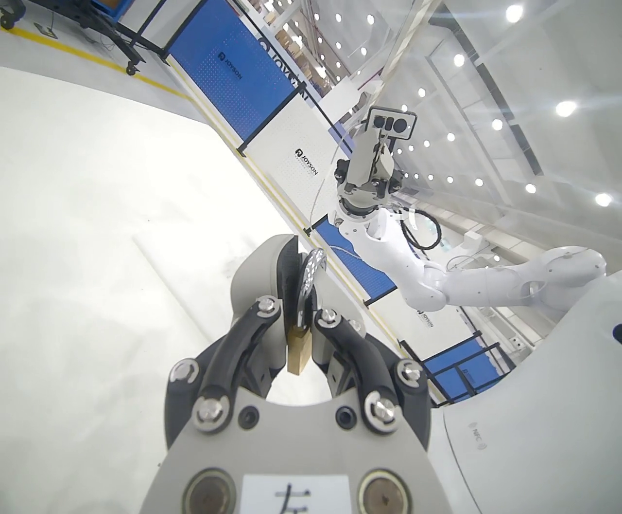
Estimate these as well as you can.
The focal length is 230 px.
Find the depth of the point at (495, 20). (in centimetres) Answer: Approximately 265.3 centimetres.
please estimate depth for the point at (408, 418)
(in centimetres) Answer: Depth: 6.2 centimetres.
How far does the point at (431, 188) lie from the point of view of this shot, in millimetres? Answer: Roughly 5942 millimetres.
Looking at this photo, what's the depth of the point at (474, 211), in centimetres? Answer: Somewhere near 540.6 centimetres.
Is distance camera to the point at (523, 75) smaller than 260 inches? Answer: yes
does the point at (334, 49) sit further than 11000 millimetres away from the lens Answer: no
